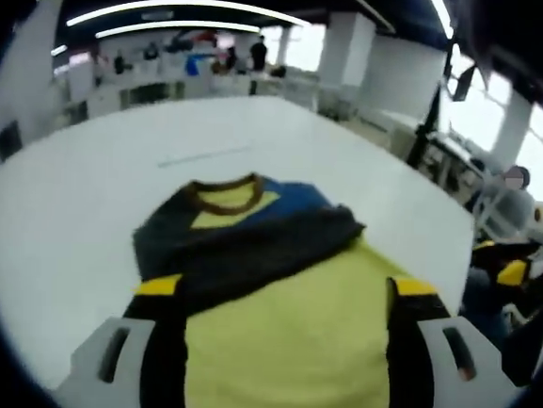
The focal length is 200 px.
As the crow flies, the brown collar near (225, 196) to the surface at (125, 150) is 343 millimeters.
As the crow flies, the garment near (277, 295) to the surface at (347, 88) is 3845 millimeters.
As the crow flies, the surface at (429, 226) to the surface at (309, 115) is 702 millimeters.
